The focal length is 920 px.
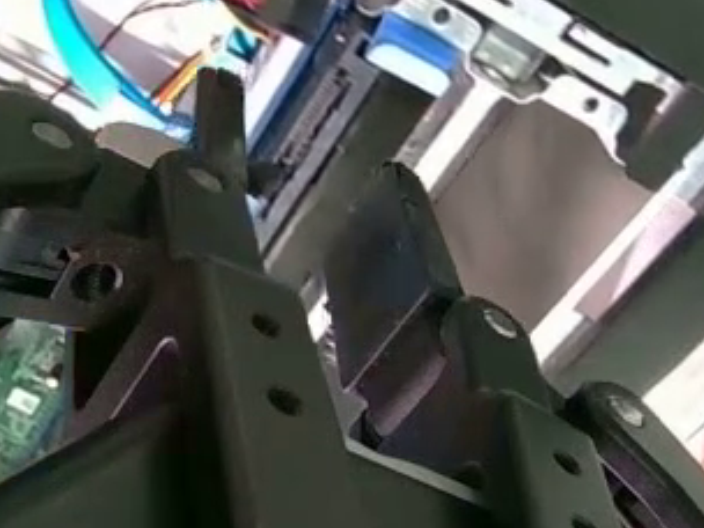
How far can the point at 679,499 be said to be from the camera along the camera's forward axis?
0.11 m

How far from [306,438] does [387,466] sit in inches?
0.67

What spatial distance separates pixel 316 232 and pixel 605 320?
0.06 meters

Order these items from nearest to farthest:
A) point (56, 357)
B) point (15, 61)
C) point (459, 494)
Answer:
point (459, 494)
point (15, 61)
point (56, 357)

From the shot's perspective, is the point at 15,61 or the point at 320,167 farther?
the point at 15,61

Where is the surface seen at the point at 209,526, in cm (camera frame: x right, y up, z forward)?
(-1.1, -2.1, 7.2)

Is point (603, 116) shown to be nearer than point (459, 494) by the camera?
No

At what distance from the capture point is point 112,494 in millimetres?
73

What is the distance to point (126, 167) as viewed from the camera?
0.11m

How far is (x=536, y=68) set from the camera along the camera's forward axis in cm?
19.2

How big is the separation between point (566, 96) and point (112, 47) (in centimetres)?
20.7

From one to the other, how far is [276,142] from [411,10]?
0.04 meters

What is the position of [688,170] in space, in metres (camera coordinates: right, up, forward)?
(0.065, 0.019, 0.188)

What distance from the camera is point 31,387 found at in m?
0.40

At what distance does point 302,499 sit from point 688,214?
14.0 cm

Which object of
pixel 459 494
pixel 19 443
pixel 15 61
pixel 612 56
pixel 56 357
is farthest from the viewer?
pixel 19 443

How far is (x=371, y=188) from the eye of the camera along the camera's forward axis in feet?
0.52

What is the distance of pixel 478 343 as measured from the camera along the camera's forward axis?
4.70 inches

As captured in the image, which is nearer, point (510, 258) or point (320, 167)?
point (320, 167)

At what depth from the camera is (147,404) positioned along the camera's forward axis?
0.301ft

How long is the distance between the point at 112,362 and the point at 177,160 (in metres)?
0.03

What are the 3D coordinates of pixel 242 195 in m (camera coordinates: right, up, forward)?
(-0.014, 0.009, 0.117)

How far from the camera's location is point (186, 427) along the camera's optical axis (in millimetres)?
83
